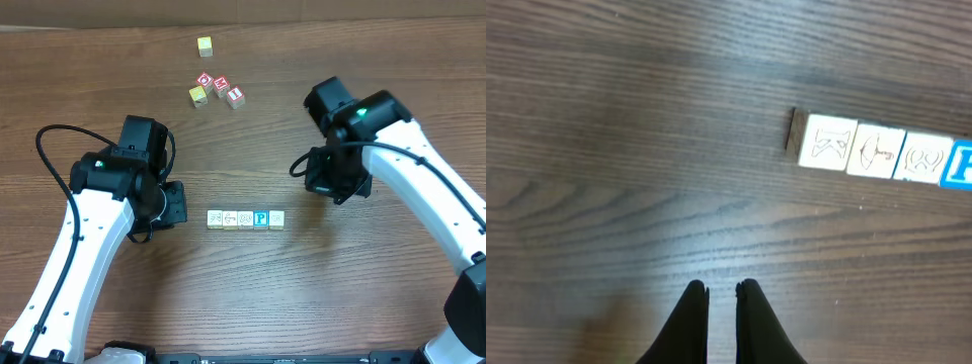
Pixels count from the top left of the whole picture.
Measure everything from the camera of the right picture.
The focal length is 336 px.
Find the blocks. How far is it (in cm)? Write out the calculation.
Position in the image: (919, 164)
Endpoints: (916, 181), (932, 134)
Apparent span = √((932 - 916)² + (181 - 134)²) = 50 px
Real span ≈ 2.9 cm
Depth = focal length · real span / apparent span = 336 · 2.9 / 50 = 19.5 cm
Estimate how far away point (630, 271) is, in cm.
24.3
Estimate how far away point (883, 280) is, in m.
0.26
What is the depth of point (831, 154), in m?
0.19
